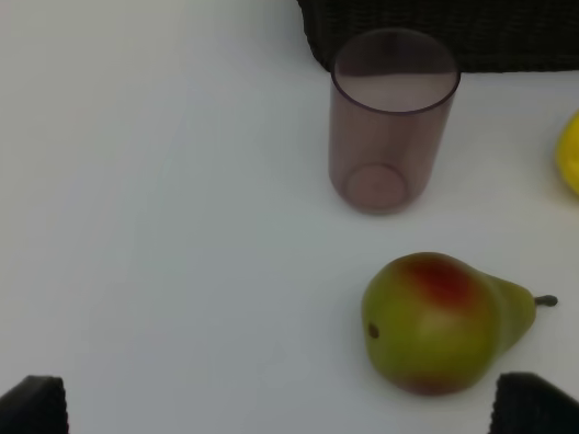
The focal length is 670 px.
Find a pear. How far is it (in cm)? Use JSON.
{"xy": [440, 318], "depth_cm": 27.6}
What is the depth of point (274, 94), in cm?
42.5
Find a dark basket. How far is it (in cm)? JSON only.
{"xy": [506, 19], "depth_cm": 38.3}
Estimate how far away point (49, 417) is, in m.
0.107
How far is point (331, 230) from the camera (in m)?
0.367
